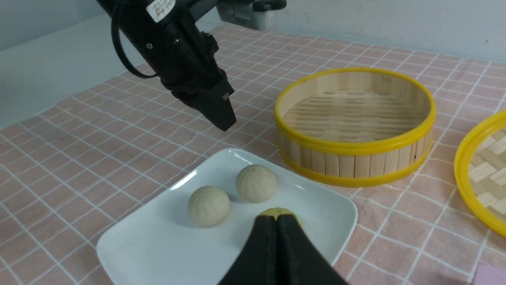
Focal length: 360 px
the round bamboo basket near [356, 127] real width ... 201mm
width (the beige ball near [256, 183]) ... 53mm
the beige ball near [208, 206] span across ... 50mm
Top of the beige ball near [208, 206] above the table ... 50mm
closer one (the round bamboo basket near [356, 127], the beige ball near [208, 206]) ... the beige ball
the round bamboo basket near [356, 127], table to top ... 67mm
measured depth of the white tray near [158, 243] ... 439mm
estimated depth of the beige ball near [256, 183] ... 449mm
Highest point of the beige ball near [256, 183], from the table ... 48mm
